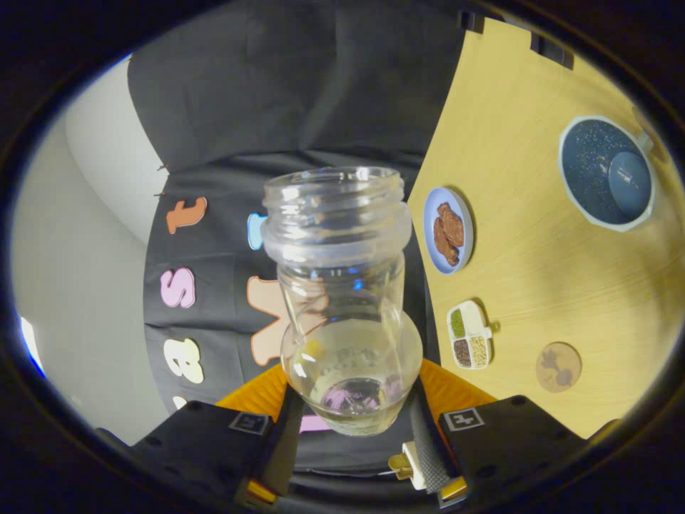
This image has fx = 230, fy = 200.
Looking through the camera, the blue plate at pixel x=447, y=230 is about 0.45 meters away.
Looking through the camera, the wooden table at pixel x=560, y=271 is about 0.18 meters away.
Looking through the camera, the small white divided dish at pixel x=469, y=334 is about 0.37 meters away.
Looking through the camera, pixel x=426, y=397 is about 0.08 meters away.
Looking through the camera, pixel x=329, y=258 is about 0.07 meters away.
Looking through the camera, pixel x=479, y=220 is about 0.35 meters away.
